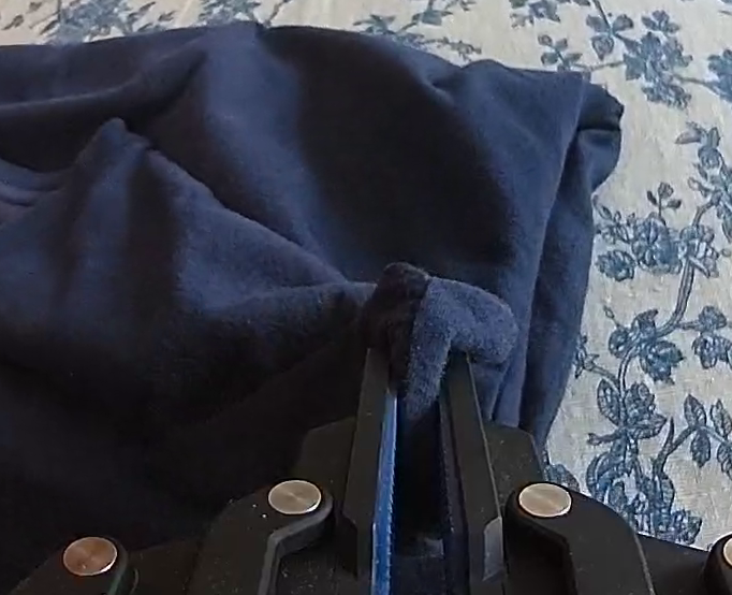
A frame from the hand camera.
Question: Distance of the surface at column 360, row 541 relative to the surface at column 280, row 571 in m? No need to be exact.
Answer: The distance is about 0.01 m.

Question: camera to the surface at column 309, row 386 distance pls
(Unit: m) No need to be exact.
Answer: 0.13 m or so.

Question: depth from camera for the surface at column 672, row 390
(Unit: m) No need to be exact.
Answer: The depth is 0.15 m.

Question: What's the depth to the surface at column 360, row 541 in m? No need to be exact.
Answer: 0.08 m or so.

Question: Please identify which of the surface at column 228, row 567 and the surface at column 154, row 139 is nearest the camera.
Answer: The surface at column 228, row 567, I think.

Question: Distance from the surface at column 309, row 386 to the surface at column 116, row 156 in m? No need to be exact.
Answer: roughly 0.11 m

